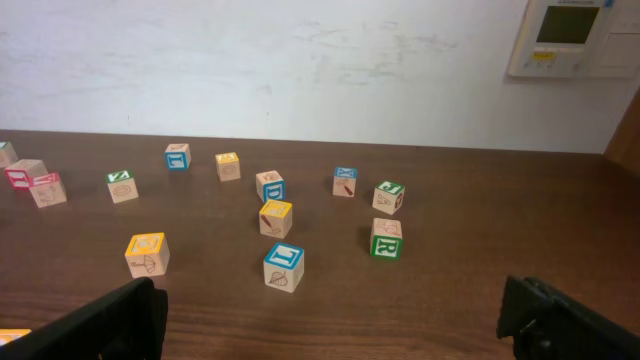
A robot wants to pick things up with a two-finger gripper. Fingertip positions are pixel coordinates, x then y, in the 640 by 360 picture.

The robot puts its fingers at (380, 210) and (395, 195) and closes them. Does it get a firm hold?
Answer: Yes

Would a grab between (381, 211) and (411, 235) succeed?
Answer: No

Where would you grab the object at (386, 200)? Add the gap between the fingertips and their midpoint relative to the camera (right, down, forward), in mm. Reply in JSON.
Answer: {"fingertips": [[361, 199], [412, 211]], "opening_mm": 68, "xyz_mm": [92, 35, 430]}

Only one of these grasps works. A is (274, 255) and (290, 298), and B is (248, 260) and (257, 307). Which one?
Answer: A

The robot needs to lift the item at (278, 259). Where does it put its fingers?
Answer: [[261, 266], [311, 281]]

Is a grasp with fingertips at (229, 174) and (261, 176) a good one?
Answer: No

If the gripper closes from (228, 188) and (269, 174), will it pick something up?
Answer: No

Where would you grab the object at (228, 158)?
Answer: [[205, 177], [248, 166]]

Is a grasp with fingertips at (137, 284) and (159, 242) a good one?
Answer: Yes

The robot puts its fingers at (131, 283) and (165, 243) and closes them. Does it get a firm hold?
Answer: Yes

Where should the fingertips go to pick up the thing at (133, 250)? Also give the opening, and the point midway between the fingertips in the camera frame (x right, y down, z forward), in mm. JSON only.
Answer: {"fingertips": [[122, 263], [178, 259]], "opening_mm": 53, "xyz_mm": [-168, 84, 327]}

